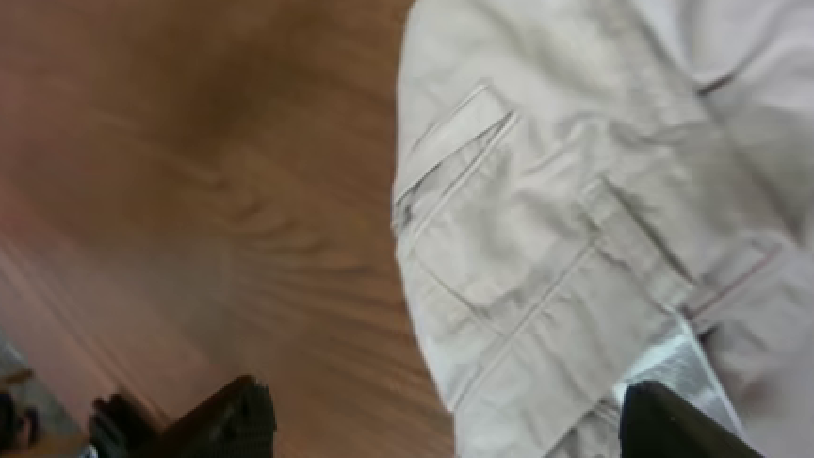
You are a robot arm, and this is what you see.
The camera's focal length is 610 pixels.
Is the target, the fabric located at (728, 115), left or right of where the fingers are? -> It's right for the fabric located at (728, 115).
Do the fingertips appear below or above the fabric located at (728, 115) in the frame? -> In the frame, the fingertips are below the fabric located at (728, 115).
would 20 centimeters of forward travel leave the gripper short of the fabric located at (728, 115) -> no
